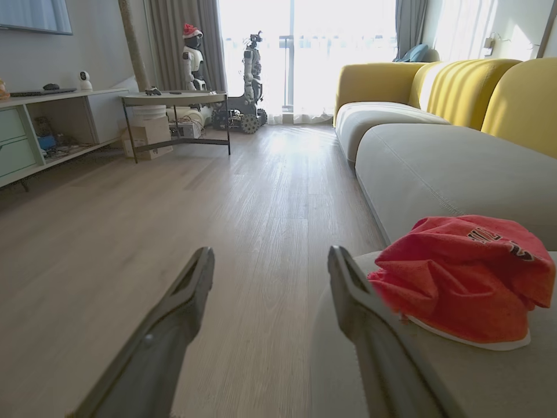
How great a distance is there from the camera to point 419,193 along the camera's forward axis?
79.5 centimetres

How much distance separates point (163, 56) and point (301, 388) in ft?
13.39

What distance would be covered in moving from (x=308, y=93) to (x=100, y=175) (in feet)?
9.29

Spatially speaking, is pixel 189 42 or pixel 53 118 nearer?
pixel 53 118

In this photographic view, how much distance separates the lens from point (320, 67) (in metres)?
3.75

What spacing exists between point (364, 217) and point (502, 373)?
1.14 m

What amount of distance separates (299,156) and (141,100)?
1251mm

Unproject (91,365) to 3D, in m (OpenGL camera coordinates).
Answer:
(-0.446, -0.374, -0.667)

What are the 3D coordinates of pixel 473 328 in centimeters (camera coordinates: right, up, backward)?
(17.8, -11.0, -26.8)

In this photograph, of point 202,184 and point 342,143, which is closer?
point 202,184

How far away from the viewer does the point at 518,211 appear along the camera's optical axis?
1.988 feet

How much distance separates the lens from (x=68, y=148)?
1.89m

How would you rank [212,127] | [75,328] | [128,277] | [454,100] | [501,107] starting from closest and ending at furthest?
[75,328], [128,277], [501,107], [454,100], [212,127]

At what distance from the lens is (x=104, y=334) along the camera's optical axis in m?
0.75

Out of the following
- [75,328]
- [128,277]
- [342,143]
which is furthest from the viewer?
[342,143]

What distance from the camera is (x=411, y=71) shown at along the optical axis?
259.8 centimetres

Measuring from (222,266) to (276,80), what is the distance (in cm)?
343.1

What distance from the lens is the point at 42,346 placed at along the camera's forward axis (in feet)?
2.33

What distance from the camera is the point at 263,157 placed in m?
2.37

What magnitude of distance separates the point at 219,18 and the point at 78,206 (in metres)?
3.08

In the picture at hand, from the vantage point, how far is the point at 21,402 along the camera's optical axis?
58.0 cm

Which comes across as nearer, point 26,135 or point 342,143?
point 26,135

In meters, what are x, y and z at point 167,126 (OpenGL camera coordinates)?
(-0.966, 0.720, -2.490)
